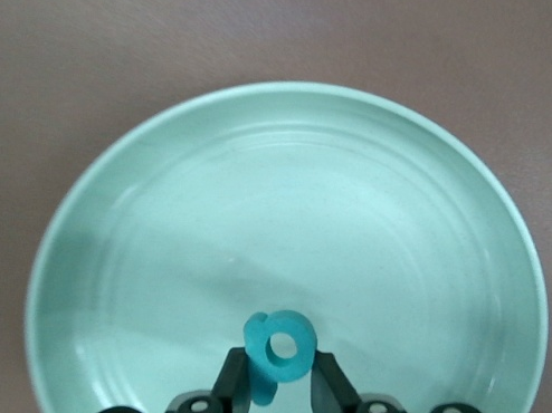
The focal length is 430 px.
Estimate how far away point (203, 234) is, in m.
0.18
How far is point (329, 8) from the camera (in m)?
0.17
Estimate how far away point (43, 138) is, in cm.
17.4
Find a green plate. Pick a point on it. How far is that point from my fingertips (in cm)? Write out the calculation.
Where the fingertips would meet: pixel (287, 375), depth ≈ 16.4 cm
Green plate: pixel (319, 200), depth ≈ 17.7 cm
Ahead = object depth − fingertip depth = 17.7 − 16.4 = 1.3 cm
Right of the fingertips ≈ 1.2 cm
Down from the fingertips ≈ -6.7 cm
Total distance = √(ahead² + right² + down²) = √(1.3² + 1.2² + (-6.7)²) = 6.9 cm
